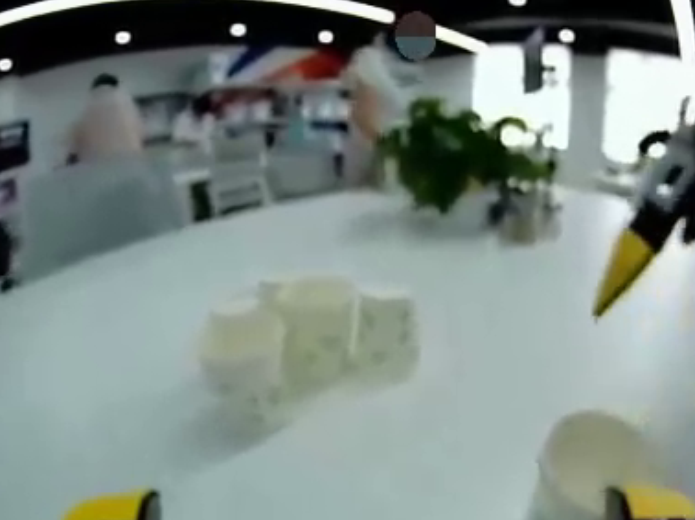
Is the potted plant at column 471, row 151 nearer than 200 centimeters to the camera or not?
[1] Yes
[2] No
[1]

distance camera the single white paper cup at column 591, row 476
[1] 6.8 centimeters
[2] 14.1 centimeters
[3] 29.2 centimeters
[2]

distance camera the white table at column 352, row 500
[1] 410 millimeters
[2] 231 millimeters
[2]

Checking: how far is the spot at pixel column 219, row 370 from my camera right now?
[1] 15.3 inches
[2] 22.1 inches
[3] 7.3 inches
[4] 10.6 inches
[4]

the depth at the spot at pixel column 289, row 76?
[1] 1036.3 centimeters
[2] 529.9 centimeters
[2]

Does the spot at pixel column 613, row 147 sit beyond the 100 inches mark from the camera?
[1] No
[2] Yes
[2]

